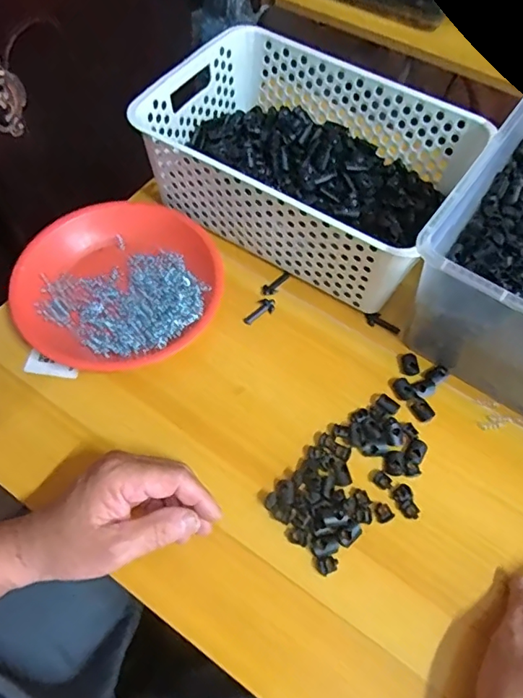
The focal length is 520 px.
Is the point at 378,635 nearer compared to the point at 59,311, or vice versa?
the point at 378,635

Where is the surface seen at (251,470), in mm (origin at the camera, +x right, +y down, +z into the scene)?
(-9, 102, 433)

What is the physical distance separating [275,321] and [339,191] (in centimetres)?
16.4

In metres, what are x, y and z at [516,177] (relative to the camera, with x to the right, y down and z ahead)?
(0.257, -0.173, 0.520)

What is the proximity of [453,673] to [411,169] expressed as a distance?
1.560 ft

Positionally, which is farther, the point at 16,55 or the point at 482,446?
the point at 16,55

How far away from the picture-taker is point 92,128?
0.694m

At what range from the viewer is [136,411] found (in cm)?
44.2

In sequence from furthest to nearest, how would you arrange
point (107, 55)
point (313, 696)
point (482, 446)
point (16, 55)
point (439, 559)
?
point (107, 55) → point (16, 55) → point (482, 446) → point (439, 559) → point (313, 696)

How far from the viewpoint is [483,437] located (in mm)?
455

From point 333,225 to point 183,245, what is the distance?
0.171m

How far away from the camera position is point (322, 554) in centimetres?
39.7

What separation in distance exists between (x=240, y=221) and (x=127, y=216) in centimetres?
12.1

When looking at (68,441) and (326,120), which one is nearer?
(68,441)

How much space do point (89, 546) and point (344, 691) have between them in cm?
20.4

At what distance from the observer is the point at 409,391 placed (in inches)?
18.41

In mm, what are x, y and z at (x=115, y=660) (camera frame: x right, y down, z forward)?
(-143, 305, 506)

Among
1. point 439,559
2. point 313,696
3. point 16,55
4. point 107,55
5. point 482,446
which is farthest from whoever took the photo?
point 107,55

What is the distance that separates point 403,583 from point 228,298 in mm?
290

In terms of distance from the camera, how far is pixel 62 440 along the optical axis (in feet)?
1.419

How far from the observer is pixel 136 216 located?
1.736 feet

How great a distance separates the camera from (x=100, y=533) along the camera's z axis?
33.7 centimetres

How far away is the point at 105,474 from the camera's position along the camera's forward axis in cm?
34.9
